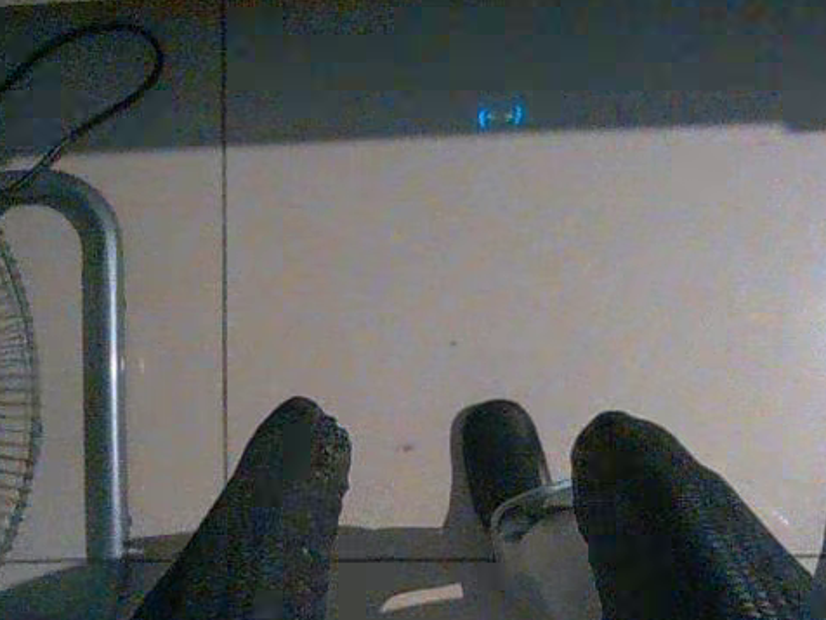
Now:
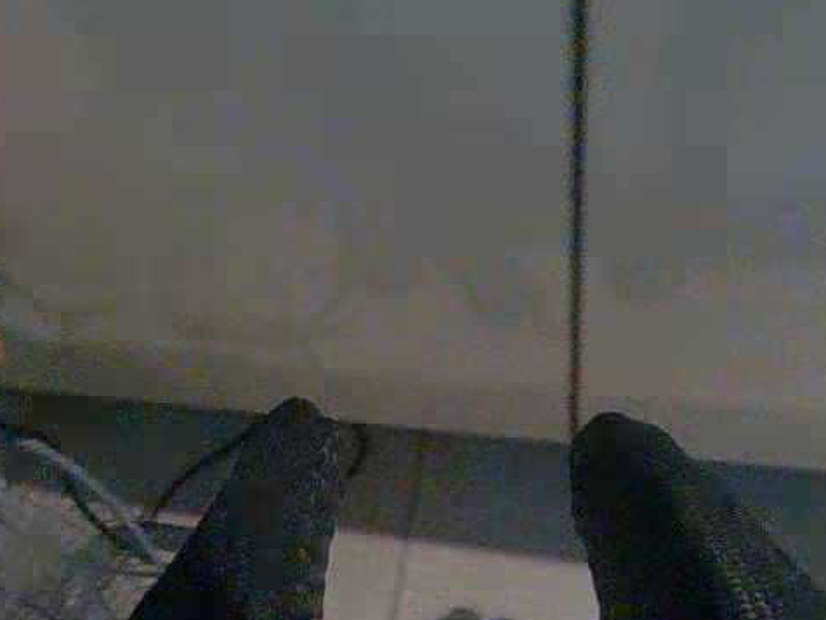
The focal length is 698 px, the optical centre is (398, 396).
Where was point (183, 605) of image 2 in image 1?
on the gripper
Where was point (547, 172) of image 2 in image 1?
out of view
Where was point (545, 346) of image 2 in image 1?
out of view
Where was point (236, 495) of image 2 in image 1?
on the gripper
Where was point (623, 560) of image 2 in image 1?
on the gripper
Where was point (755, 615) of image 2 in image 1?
on the gripper
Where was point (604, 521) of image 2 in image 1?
on the gripper
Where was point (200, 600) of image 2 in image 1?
on the gripper
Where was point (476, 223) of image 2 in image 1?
out of view
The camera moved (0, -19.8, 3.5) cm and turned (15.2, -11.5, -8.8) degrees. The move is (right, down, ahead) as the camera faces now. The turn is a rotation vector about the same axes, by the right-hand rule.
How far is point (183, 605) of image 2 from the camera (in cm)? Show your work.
Match in image 1: it moves with the camera, so can't triangulate
Depth by eye ~ 6.5 cm
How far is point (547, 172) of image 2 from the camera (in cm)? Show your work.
Match in image 1: out of view, so can't triangulate
Depth by eye ~ 24.9 cm
